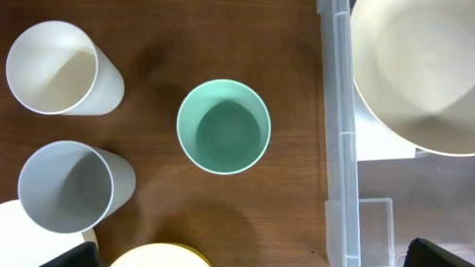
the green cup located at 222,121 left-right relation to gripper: Left
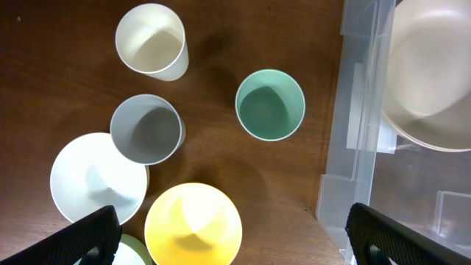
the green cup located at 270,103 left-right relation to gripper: Right
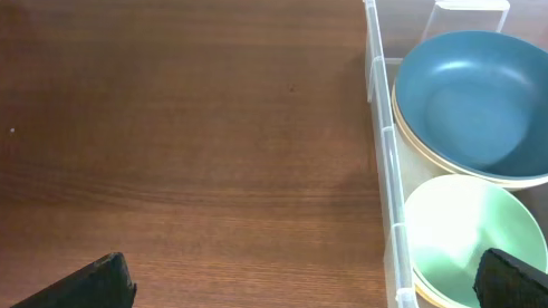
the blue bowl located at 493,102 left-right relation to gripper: Right
